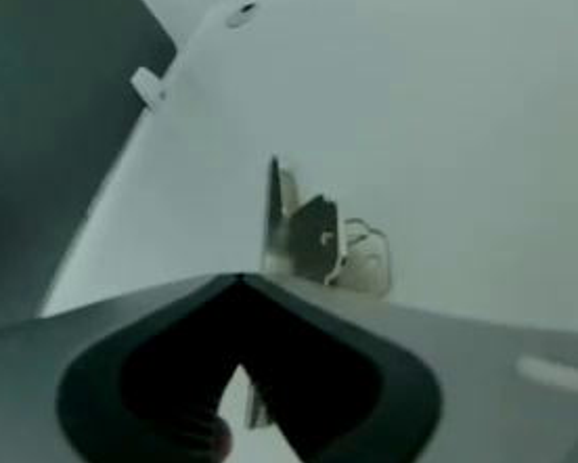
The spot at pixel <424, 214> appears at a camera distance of 19.4 centimetres.
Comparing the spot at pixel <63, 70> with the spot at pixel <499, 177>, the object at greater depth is the spot at pixel <63, 70>.
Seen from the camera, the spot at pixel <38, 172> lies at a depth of 24.8 centimetres.
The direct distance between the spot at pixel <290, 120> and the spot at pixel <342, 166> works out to 7.6 centimetres.
